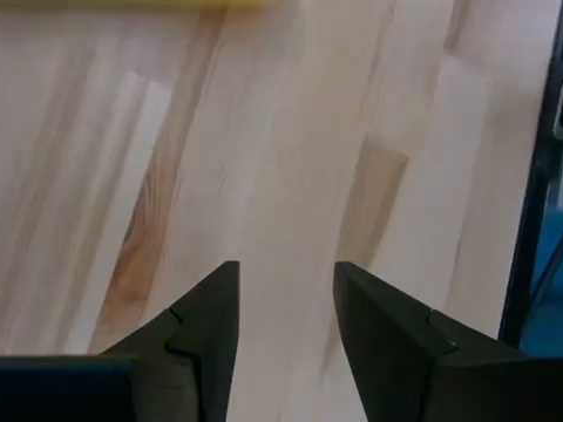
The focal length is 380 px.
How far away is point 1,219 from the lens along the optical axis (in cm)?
12.0

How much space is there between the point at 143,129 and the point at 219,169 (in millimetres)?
34

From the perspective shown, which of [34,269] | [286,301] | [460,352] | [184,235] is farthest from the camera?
[286,301]

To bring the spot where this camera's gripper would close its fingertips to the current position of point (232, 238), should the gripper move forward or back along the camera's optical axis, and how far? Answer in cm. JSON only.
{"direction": "forward", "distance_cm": 4.9}

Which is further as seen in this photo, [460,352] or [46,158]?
[46,158]

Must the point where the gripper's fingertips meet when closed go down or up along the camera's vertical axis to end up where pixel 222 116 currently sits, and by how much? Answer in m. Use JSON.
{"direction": "up", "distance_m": 0.059}

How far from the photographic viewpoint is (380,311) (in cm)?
7.7

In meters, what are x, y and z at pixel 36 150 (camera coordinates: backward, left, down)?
(-0.125, 0.084, -0.021)

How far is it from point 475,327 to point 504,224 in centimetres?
6.7

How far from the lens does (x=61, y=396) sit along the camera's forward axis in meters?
0.03

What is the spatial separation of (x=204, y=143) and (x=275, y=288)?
70 mm

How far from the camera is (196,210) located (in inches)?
5.97

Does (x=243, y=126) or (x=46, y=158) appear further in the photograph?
(x=243, y=126)

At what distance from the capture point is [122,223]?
0.14 meters

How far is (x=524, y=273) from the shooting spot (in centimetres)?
25.2

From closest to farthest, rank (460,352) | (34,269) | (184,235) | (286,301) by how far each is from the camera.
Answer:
(460,352) → (34,269) → (184,235) → (286,301)

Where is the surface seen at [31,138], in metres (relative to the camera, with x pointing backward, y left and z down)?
(-0.125, 0.086, -0.025)

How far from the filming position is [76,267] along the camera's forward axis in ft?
0.43

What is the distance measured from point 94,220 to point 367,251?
126 mm

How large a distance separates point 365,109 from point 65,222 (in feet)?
0.48

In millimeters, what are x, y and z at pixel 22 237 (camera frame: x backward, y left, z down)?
(-123, 88, 9)

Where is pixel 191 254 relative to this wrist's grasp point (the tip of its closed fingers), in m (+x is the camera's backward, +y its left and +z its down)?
(-0.041, 0.039, -0.002)

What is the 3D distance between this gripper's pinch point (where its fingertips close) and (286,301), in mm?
64

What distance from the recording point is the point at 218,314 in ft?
0.23

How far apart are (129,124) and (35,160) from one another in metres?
0.03

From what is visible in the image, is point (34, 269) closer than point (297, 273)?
Yes

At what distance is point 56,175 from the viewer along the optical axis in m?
0.13
